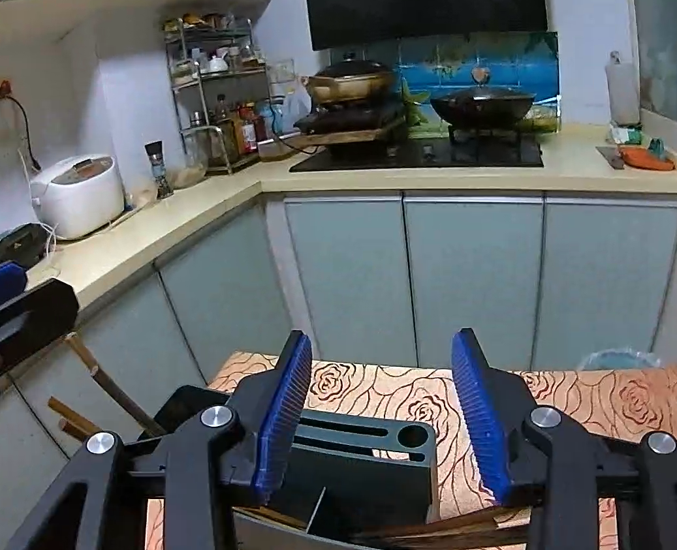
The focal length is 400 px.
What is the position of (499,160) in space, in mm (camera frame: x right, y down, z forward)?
(424, -303, 976)

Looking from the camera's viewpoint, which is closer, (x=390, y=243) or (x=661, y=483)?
(x=661, y=483)

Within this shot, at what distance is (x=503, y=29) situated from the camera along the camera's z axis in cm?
104.6

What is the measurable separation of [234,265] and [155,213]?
0.278m

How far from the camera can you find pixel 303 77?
4.982ft

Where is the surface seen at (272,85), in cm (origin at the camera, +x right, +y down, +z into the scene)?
(-30.1, -80.9, 158.2)

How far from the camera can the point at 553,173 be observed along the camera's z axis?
2.778 ft

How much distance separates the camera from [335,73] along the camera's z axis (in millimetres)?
1116

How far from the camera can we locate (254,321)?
122.2 centimetres

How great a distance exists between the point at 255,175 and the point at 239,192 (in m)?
0.179

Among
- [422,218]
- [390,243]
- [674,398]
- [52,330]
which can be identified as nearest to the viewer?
[52,330]

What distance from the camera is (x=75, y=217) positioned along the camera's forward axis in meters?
0.927

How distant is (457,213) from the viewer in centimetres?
97.6

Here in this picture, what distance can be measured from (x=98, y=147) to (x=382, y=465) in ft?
4.302

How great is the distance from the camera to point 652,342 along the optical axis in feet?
2.975

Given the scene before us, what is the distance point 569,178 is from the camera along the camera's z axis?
2.676ft

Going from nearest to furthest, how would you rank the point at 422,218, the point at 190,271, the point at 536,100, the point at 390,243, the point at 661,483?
the point at 661,483 < the point at 190,271 < the point at 422,218 < the point at 390,243 < the point at 536,100

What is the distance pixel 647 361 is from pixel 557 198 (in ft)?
1.878

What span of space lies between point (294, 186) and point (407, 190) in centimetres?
32.8

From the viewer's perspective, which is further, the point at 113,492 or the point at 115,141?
the point at 115,141

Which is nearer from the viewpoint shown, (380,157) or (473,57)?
(380,157)

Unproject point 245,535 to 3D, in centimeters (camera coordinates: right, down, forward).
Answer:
(-8.1, 21.5, 27.5)

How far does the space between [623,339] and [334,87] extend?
115.0 cm
